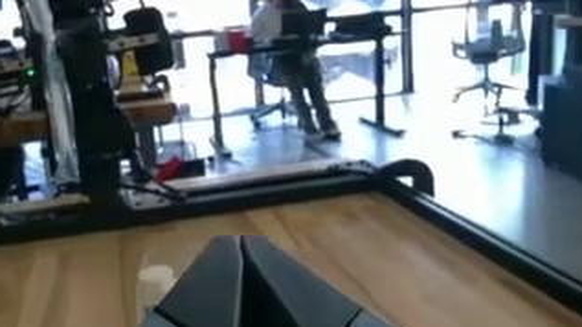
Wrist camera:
Prompt: Let me know the depth of point column 336, row 302. (Unit: m) Return JSON.
Response: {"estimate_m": 0.08}

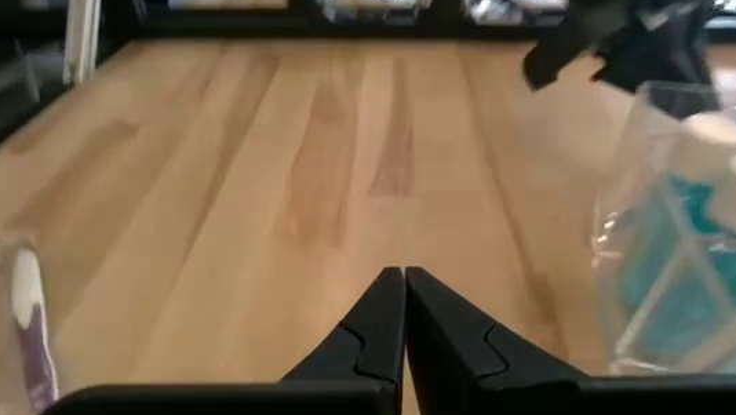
Prompt: Let me know the depth of point column 86, row 127. (Unit: m) Return JSON.
Response: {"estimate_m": 0.37}

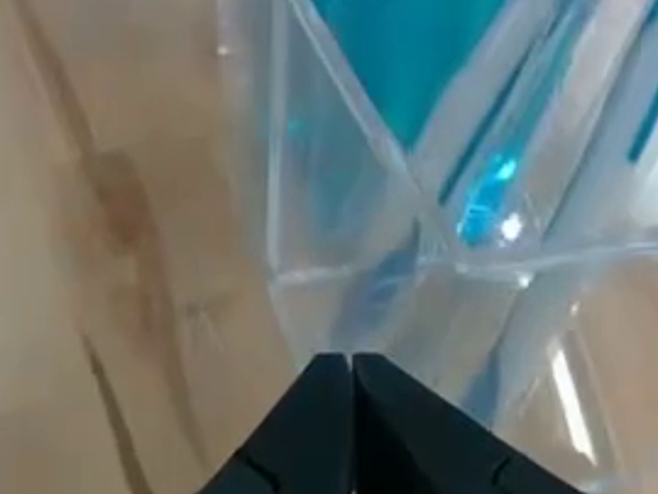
Prompt: Let me know the depth of point column 121, row 191. (Unit: m) Return JSON.
Response: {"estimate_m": 0.19}

